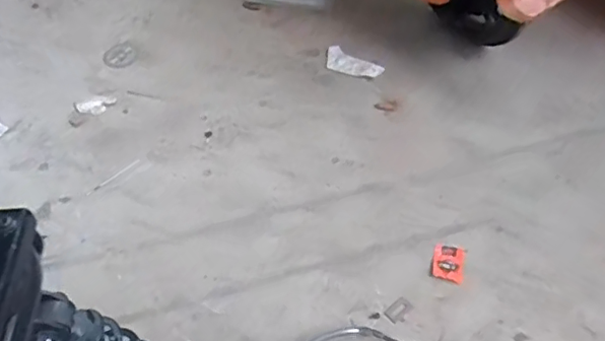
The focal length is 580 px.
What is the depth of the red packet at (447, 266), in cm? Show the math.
Opposite edges: (455, 246), (449, 281)
True size ≈ 6.4 cm
Size in the image = √((455 − 449)² + (281 − 246)²) = 36 px
Depth = focal length × true size ÷ size in the image = 580 × 6.4 ÷ 36 = 103.1 cm
